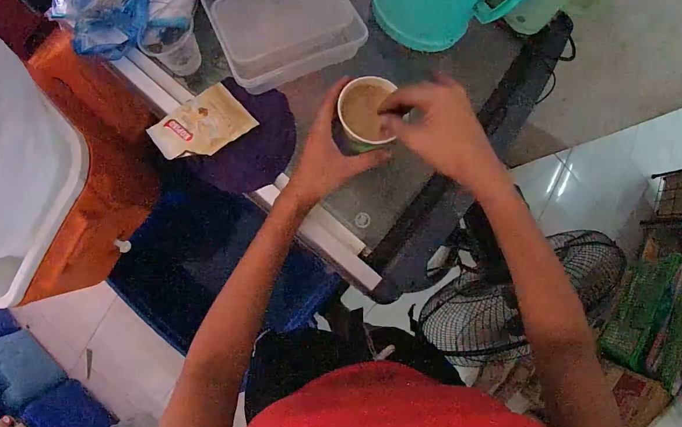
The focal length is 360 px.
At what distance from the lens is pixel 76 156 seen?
0.428 m

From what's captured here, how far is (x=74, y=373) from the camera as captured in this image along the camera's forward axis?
47.11 inches

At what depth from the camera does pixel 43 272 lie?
1.443ft

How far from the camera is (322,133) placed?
1.301 feet

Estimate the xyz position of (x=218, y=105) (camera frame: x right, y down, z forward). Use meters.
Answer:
(-0.160, -0.143, 0.438)

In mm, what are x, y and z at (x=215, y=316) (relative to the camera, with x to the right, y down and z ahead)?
(-128, 108, 344)

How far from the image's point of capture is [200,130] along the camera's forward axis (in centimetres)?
42.2

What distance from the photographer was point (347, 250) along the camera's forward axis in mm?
456

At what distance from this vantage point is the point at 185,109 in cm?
42.2

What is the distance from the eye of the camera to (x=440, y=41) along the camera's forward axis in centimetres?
49.0

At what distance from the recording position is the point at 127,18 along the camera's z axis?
1.317 feet

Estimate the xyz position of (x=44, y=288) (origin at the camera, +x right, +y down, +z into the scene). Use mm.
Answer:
(-521, 142, 465)
